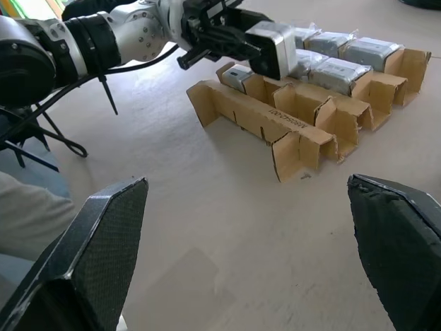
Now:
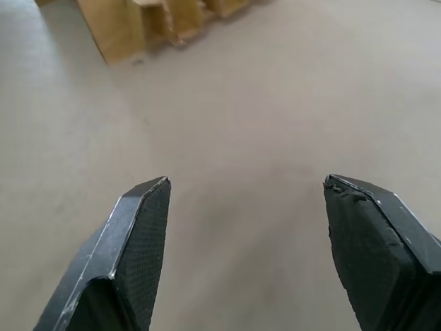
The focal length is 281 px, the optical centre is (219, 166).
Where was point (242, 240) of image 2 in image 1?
out of view
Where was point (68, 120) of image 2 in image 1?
[265, 235]
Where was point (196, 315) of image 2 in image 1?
out of view
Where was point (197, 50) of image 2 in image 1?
[355, 162]
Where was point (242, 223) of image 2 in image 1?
out of view
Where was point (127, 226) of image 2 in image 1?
on the gripper
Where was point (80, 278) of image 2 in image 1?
on the gripper
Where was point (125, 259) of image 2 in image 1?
on the gripper
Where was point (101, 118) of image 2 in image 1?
[293, 234]
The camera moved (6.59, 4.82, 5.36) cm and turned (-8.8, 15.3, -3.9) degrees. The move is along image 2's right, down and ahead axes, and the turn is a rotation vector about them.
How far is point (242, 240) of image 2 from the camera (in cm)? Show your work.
Match in image 1: out of view, so can't triangulate
Depth by eye ≈ 10.3 cm
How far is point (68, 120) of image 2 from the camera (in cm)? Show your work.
Match in image 1: (265, 235)
Lens distortion: small
With the camera's turn undone = (265, 235) rotated by (8.8, -15.3, 3.9) degrees = (186, 190)
Parallax in x = 186 - 68 = 118 px
Pixels from centre = 186 - 219 = -33 px
Depth = (focal length * move right - pixels from centre * move ahead) / parallax = (281 * 6.59 - (-33) * 5.36) / 118 = (1851.79 - (-176.88)) / 118 = 2028.67 / 118 = 17.2 cm
